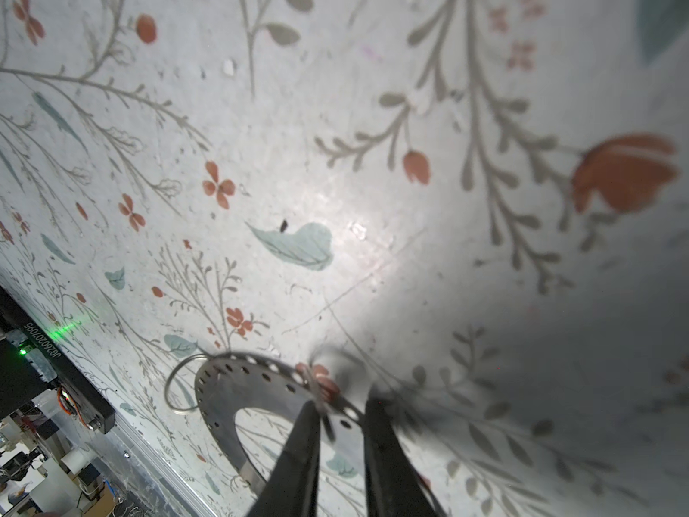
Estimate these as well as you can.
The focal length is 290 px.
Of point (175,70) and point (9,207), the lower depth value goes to point (175,70).
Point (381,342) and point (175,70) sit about 8.6cm from each other.
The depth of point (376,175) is 6.1cm.
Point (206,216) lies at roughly 9.2cm from the camera.
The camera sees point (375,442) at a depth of 7.6cm.
